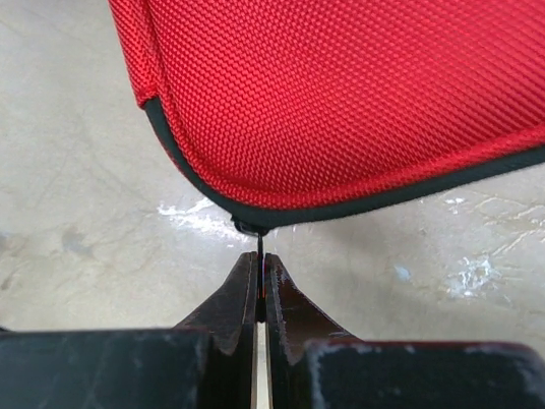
**What's the range from the camera to the point at x=44, y=282?**
around 0.240m

**what depth is the point at x=311, y=241 at**
around 0.204m

**Given the point at x=338, y=310 and the point at x=23, y=251, return the one closer to the camera.**
the point at x=338, y=310

**Distance between the point at x=44, y=282 and the point at x=311, y=241 please**
around 0.166m

**What's the distance to the point at x=68, y=203 from the camera position?**
around 0.232m

